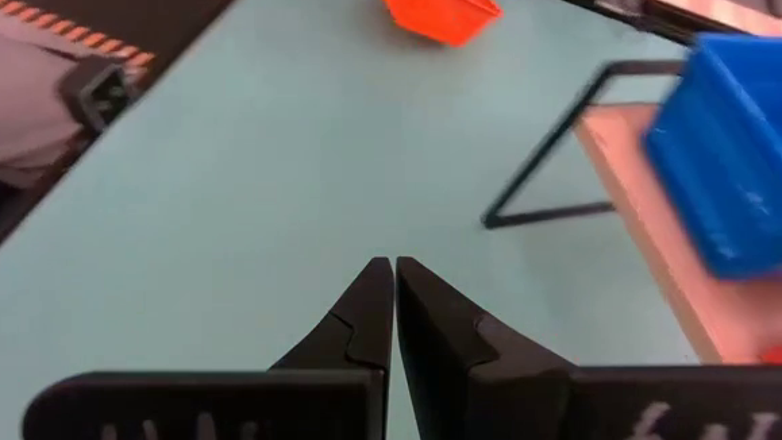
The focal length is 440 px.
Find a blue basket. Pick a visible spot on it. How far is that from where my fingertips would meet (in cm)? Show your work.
Where the fingertips would meet: pixel (403, 284), depth ≈ 10.9 cm
Blue basket: pixel (719, 141), depth ≈ 20.0 cm
Ahead = object depth − fingertip depth = 20.0 − 10.9 = 9.1 cm
Right of the fingertips ≈ 15.3 cm
Down from the fingertips ≈ -5.0 cm
Total distance = √(ahead² + right² + down²) = √(9.1² + 15.3² + (-5.0)²) = 18.5 cm
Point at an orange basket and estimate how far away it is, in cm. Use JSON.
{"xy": [439, 2], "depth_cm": 43.5}
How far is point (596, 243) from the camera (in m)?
0.40
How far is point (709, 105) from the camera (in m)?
0.20
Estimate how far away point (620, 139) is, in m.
0.25
